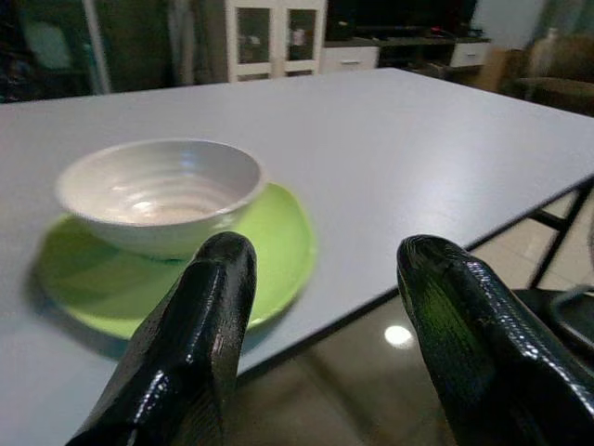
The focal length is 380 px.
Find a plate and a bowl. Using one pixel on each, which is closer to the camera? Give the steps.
Plate: pixel (121, 295), depth ≈ 26.6 cm
Bowl: pixel (153, 197), depth ≈ 33.8 cm
Comparison: 26.6 < 33.8
Answer: plate
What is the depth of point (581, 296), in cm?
85.4
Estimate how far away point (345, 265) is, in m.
0.31
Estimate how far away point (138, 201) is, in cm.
33.0
